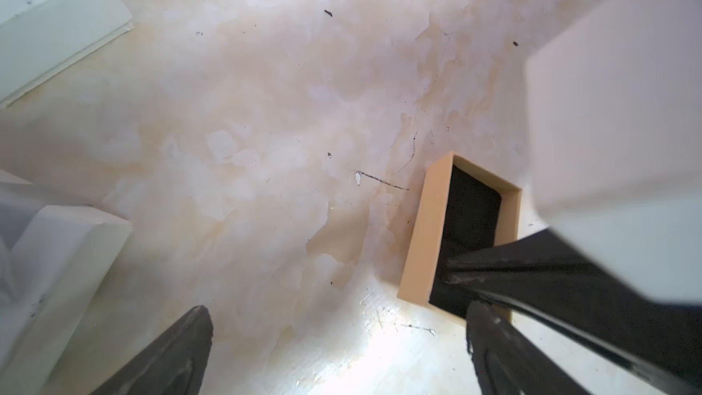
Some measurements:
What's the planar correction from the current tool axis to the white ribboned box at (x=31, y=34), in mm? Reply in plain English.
In the gripper frame, pointing the fingers straight at the white ribboned box at (x=31, y=34) calls for a shift of 127 millimetres left and 84 millimetres up.
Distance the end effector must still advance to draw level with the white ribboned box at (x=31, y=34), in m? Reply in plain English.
The white ribboned box at (x=31, y=34) lies ahead of the gripper tips, along the gripper axis, by 0.06 metres.
